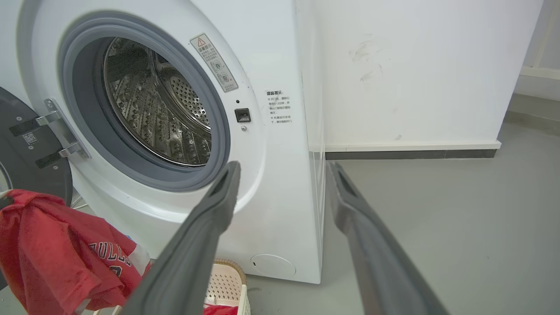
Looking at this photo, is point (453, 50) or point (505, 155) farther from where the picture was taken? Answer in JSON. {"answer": "point (505, 155)"}
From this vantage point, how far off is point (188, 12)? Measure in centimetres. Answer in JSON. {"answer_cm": 27}
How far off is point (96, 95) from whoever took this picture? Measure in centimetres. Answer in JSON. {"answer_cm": 45}
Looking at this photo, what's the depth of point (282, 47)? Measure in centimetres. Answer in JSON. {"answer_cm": 25}
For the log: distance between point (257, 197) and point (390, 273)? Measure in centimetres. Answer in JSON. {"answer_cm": 35}
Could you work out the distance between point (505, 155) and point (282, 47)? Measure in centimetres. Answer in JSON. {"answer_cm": 112}
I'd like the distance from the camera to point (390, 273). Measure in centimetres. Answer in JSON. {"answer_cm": 6}
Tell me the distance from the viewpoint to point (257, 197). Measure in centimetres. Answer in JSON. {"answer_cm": 40}
